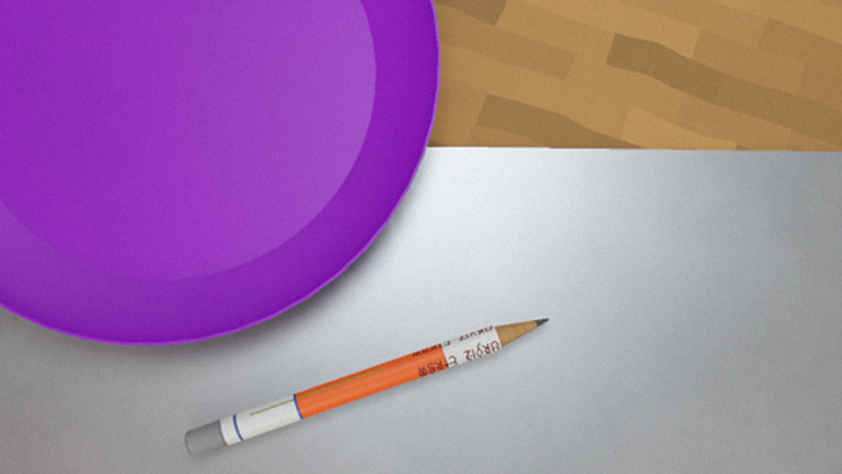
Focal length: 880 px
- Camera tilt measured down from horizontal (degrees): 82
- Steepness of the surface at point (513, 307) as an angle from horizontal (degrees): 0
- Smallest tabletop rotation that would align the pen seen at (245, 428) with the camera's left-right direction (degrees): 19
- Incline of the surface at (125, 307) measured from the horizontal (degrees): 30
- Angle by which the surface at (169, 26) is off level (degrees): 0
